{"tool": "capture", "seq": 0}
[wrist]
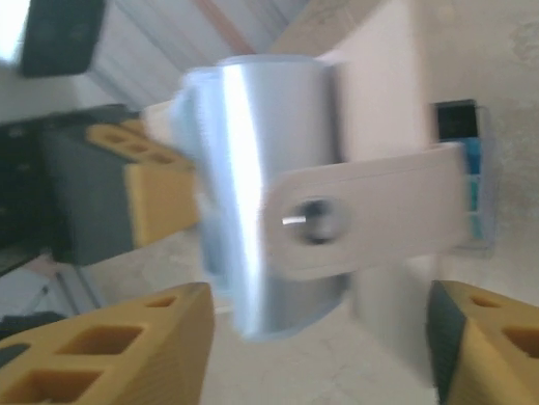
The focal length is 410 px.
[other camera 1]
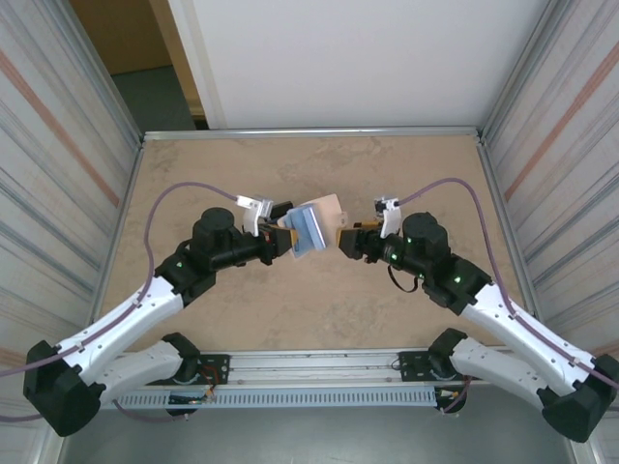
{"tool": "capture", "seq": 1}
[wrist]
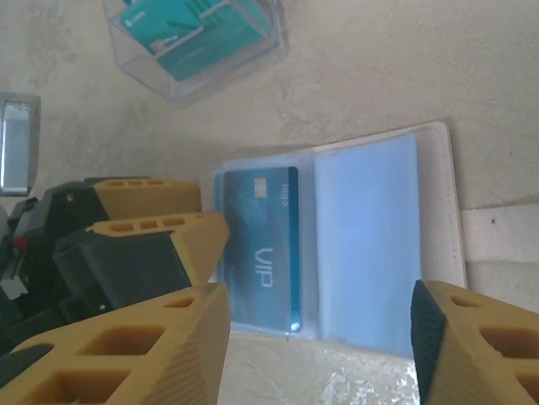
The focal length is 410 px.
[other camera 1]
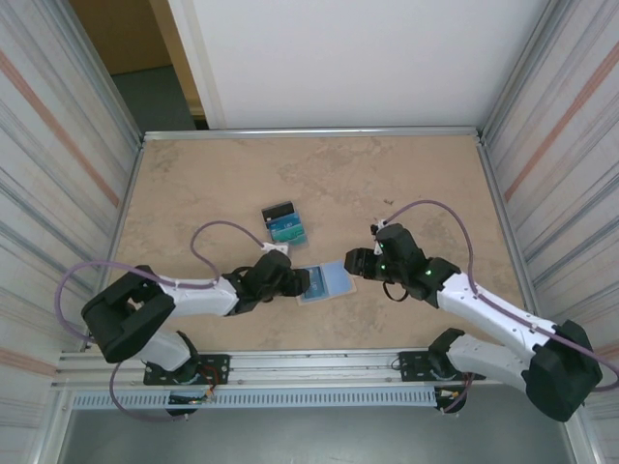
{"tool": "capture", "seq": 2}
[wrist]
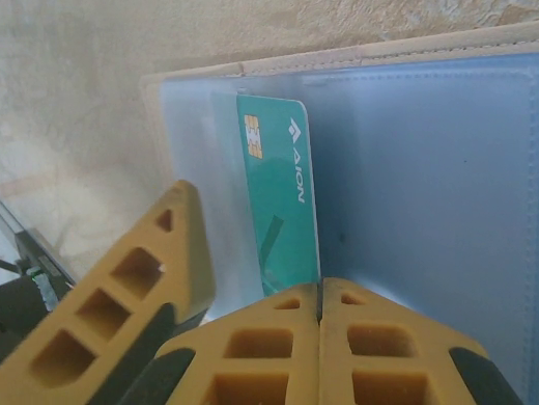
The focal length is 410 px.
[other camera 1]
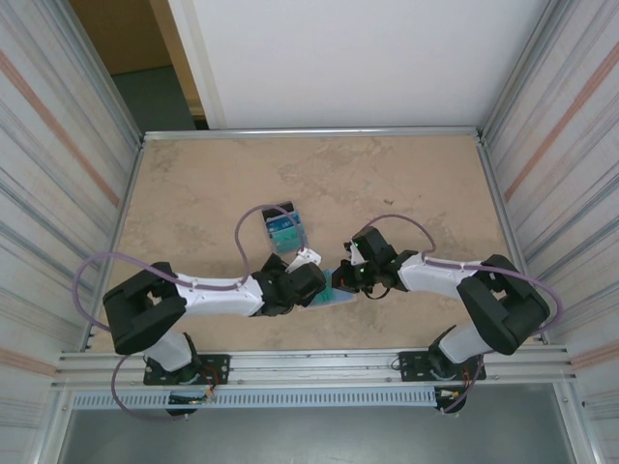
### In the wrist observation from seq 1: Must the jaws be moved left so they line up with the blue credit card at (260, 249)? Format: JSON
{"value": true}

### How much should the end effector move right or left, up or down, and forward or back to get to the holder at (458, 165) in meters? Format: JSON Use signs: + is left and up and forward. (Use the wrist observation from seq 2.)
{"left_m": -0.027, "up_m": 0.033, "forward_m": 0.004}

